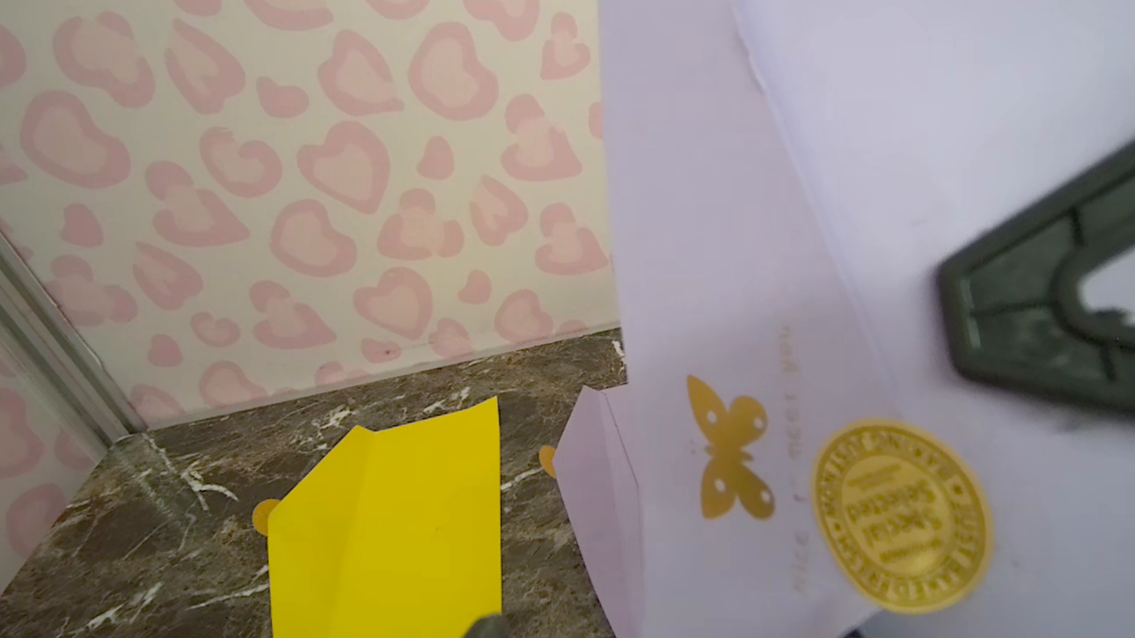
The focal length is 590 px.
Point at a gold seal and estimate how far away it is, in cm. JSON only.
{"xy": [898, 517], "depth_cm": 8.0}
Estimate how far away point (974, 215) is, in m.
0.082
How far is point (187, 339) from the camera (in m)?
0.564
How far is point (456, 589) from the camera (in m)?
0.391
